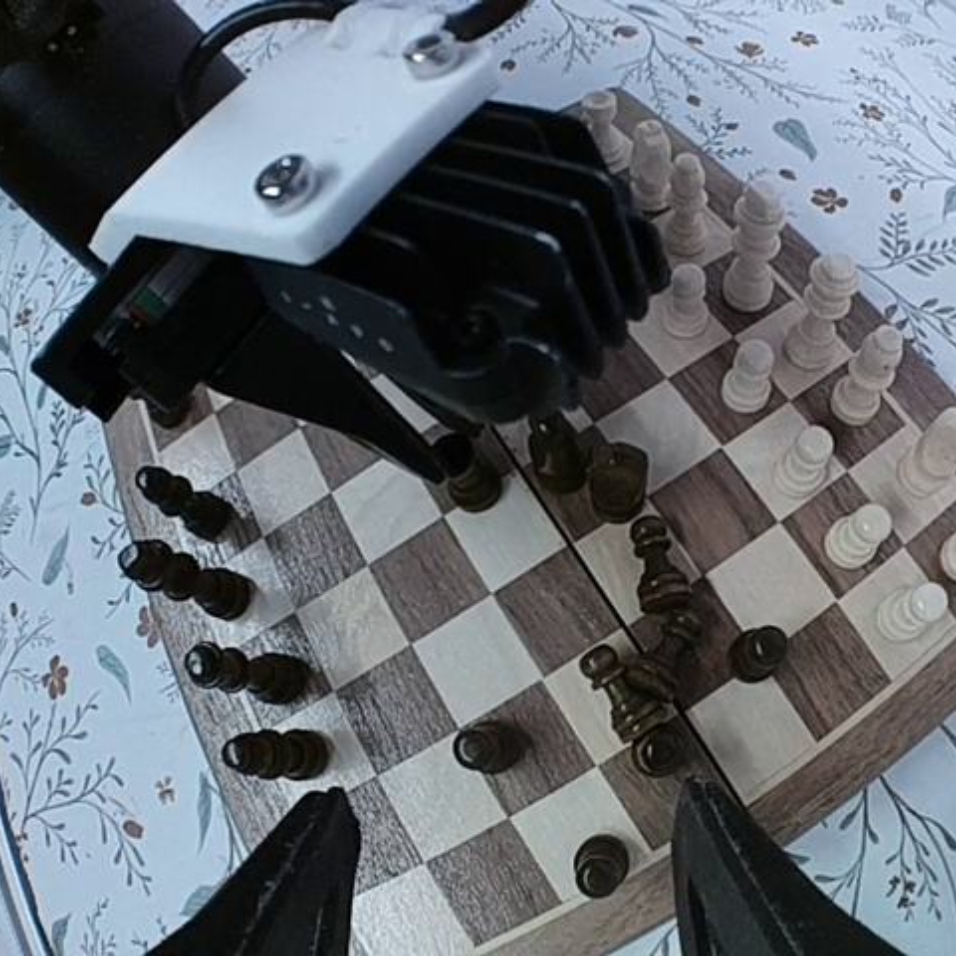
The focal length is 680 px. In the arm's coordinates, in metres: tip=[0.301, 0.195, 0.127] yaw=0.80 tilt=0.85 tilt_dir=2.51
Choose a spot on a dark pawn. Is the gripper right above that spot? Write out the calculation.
Dark pawn: pixel (602, 865)
Spot straight below the gripper: (566, 782)
Error right in the image: about 0.011 m
Error up in the image: about -0.021 m
Image right, in the arm's axes = (cos(yaw), sin(yaw)) = (cos(0.80), sin(0.80)) = (0.697, 0.717)
Image up, in the arm's axes = (-sin(yaw), cos(yaw)) = (-0.717, 0.697)
Move = error right * image right + error up * image up = 0.011 * (0.697, 0.717) + (-0.021) * (-0.717, 0.697) = (0.023, -0.007) m
Target = tip + move = (0.301, 0.195) + (0.023, -0.007) = (0.324, 0.188) m
Length of the move = sqrt(0.023^2 + (-0.007)^2) = 0.024 m
Lined up (within 0.02 m)? 0.024 >= 0.02, so no
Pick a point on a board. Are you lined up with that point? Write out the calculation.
Board: pixel (439, 618)
Spot straight below the gripper: (566, 782)
Error right in the image: about -0.037 m
Error up in the image: about 0.051 m
Image right, in the arm's axes = (cos(yaw), sin(yaw)) = (cos(0.80), sin(0.80)) = (0.697, 0.717)
Image up, in the arm's axes = (-sin(yaw), cos(yaw)) = (-0.717, 0.697)
Move = error right * image right + error up * image up = -0.037 * (0.697, 0.717) + 0.051 * (-0.717, 0.697) = (-0.062, 0.009) m
Target = tip + move = (0.301, 0.195) + (-0.062, 0.009) = (0.239, 0.204) m
Length of the move = sqrt((-0.062)^2 + 0.009^2) = 0.063 m
Lined up (within 0.02 m)? 0.063 >= 0.02, so no
